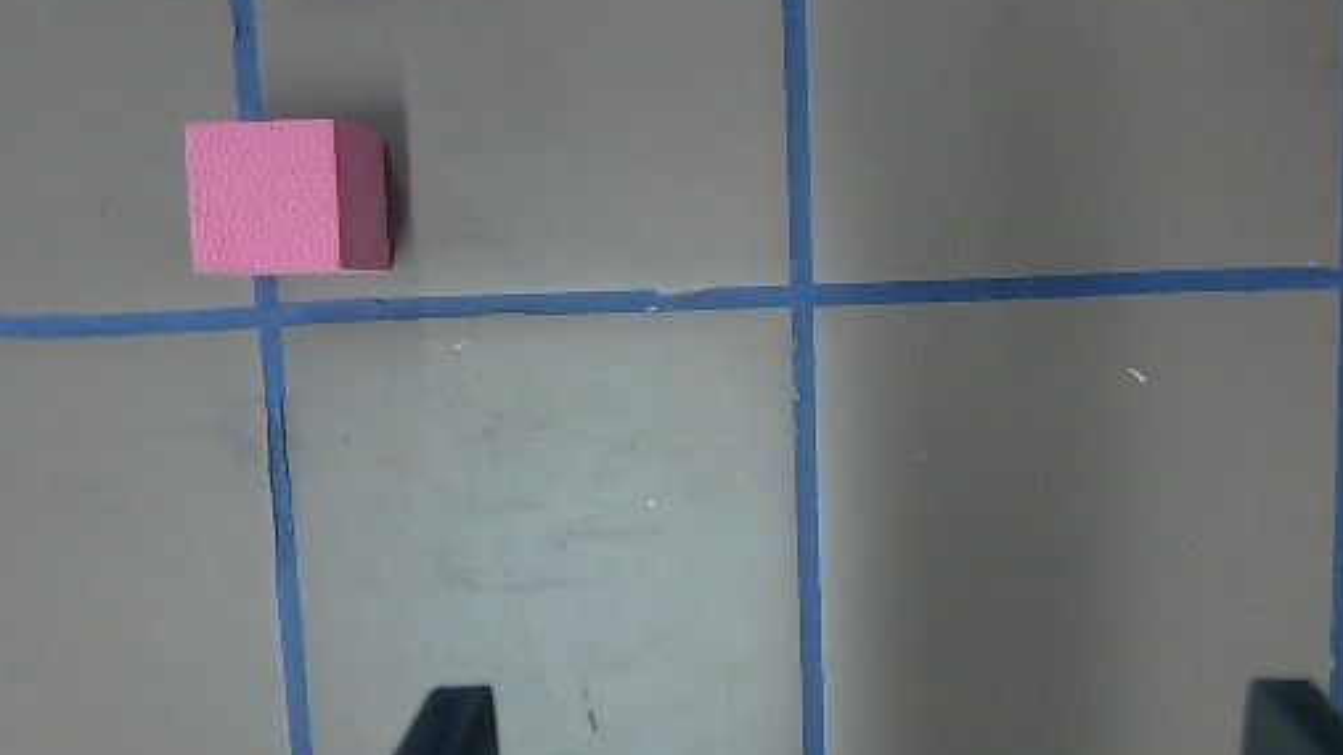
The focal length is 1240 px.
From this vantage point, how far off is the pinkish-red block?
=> about 19.2 in
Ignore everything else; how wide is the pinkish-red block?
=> about 3.1 in
